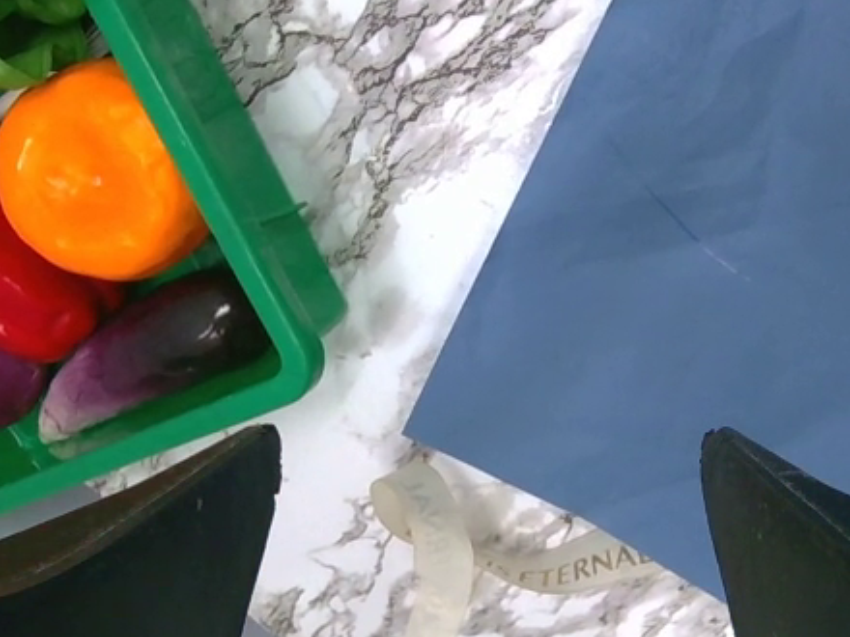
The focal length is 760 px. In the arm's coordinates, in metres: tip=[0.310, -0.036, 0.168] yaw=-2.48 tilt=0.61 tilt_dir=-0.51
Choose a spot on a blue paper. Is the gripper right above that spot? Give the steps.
Blue paper: at (820, 219)
Where the gripper would land: (608, 278)
Offset right in the picture ≈ 0.074 m
Offset up in the picture ≈ 0.025 m
Picture right, in the arm's axes = (cos(yaw), sin(yaw)) = (cos(-2.48), sin(-2.48)) = (-0.789, -0.614)
Picture up, in the arm's axes = (-sin(yaw), cos(yaw)) = (0.614, -0.789)
Move = offset right * picture right + offset up * picture up = 0.074 * (-0.789, -0.614) + 0.025 * (0.614, -0.789) = (-0.043, -0.065) m
Goal = tip + move = (0.310, -0.036) + (-0.043, -0.065) = (0.267, -0.101) m
Distance to move = sqrt((-0.043)^2 + (-0.065)^2) = 0.078 m
Lined up (within 0.02 m)? 0.078 >= 0.02, so no
